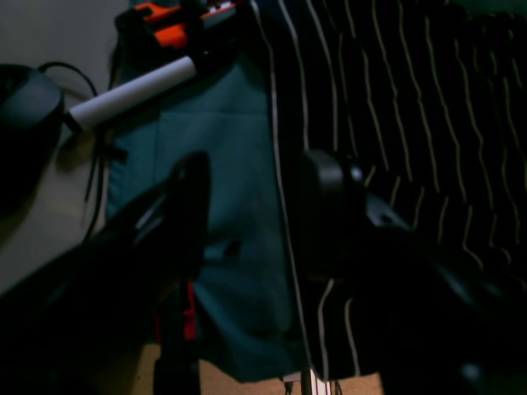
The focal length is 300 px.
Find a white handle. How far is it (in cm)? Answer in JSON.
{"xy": [132, 92], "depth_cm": 22.3}
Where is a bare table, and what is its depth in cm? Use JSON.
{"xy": [78, 186], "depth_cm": 22.2}
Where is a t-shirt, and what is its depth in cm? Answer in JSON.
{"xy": [429, 109], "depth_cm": 28.8}
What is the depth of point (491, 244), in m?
0.28
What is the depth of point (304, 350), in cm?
23.3
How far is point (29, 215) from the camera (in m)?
0.21
